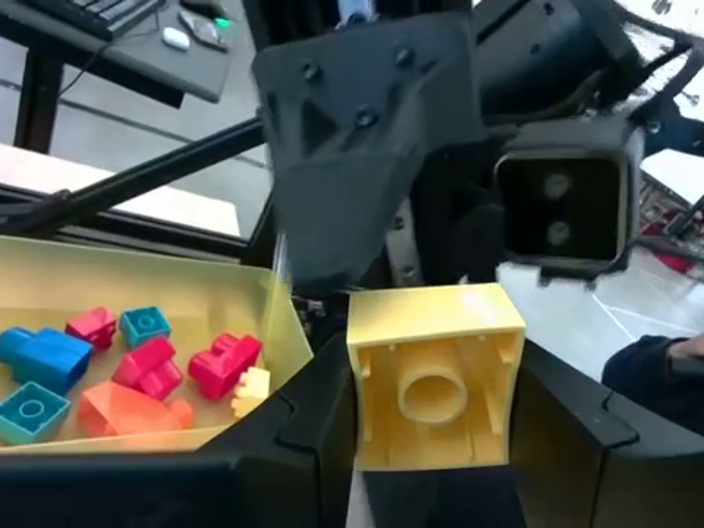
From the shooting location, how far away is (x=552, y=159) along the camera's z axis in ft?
0.515

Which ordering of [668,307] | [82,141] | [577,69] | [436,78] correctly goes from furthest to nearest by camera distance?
[668,307] > [82,141] > [577,69] > [436,78]

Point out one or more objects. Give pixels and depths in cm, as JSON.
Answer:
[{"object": "yellow plastic block", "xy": [434, 373], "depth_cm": 8.6}]

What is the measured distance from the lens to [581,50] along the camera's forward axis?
18.8 cm

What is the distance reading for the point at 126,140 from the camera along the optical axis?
237.5cm

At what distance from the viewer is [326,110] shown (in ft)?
0.400

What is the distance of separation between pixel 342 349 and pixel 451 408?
2.4 cm

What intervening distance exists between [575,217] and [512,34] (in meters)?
0.088

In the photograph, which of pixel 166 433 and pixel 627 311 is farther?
pixel 627 311

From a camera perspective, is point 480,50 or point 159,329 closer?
point 480,50

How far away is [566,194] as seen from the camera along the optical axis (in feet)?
0.525

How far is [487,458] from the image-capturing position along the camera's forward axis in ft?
0.300

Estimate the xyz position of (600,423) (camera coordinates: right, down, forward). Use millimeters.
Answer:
(34, 22, 62)

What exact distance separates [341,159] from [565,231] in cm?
10.3

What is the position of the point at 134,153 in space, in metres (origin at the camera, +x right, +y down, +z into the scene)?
(-1.021, -0.521, 2.307)

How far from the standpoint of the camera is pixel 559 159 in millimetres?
156

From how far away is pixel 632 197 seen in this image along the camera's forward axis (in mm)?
152

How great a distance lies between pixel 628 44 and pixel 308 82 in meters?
0.145
